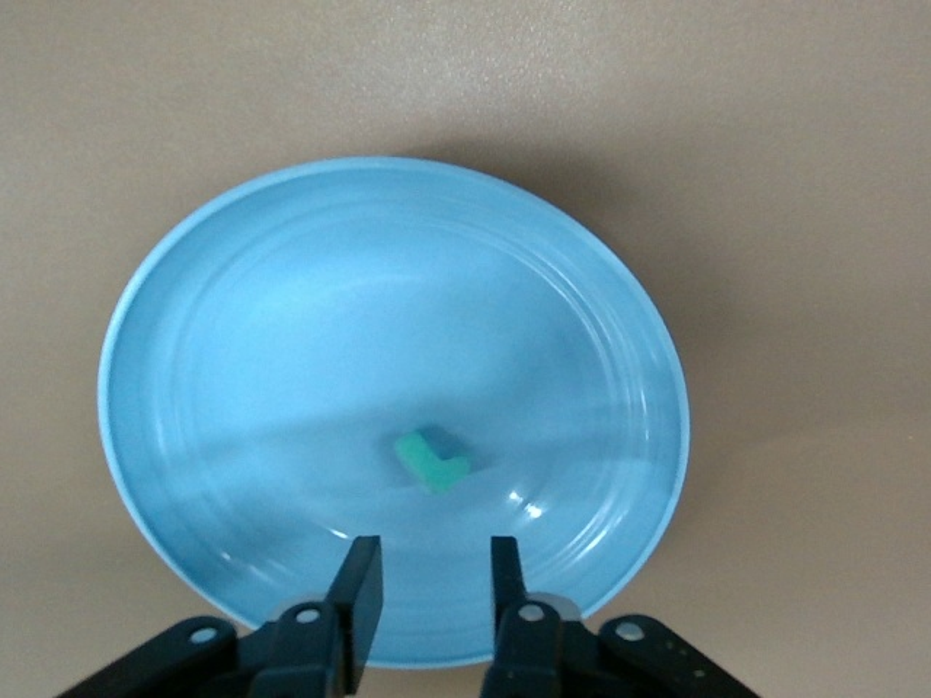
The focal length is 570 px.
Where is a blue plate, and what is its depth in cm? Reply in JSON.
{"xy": [389, 348], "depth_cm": 19.6}
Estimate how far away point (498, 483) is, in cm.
21.4
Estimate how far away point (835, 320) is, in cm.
19.6
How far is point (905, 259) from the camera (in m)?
0.187
